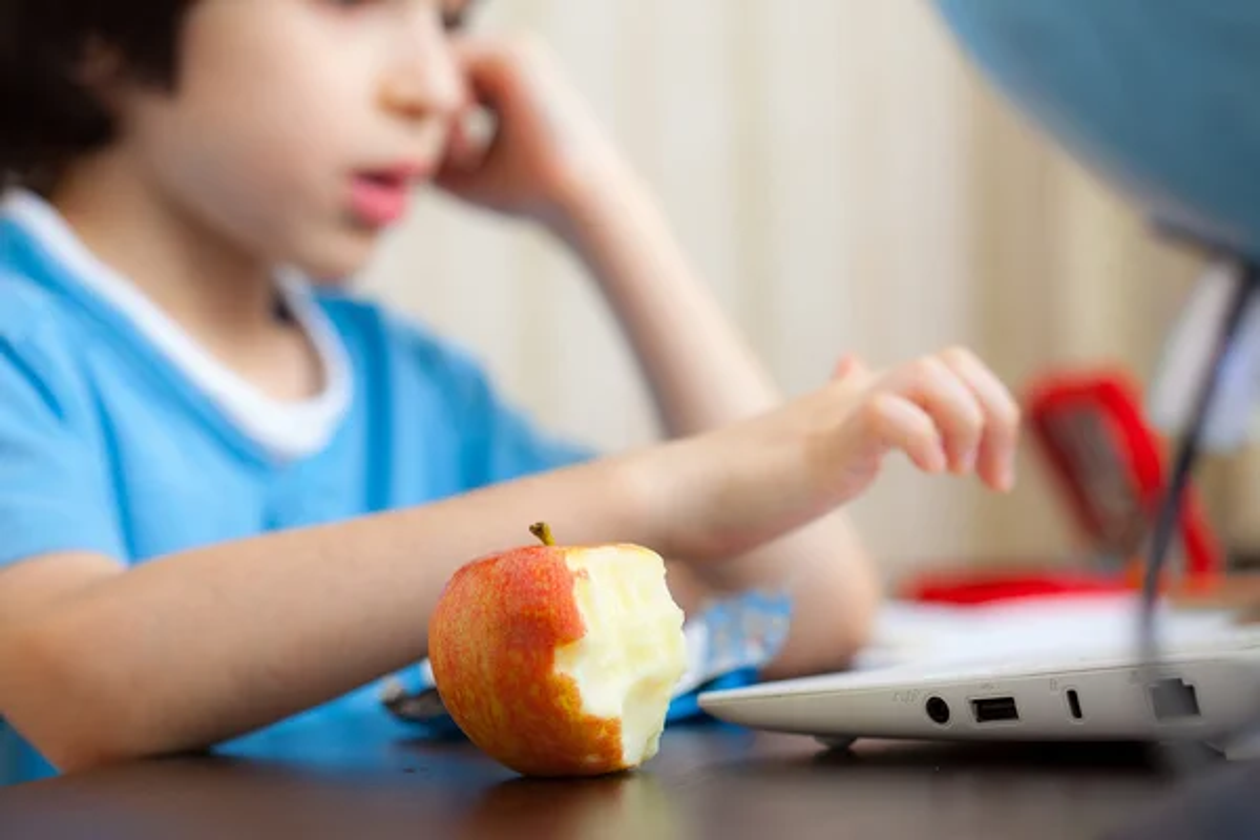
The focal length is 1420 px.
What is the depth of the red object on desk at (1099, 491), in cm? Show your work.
Edges: (902, 584), (1211, 582)
Actual size ≈ 38.1 cm
Size in the image = √((1211 − 902)² + (584 − 582)²) = 309 px
Distance from the camera = focal length × actual size ÷ size in the image = 1420 × 38.1 ÷ 309 = 175.1 cm
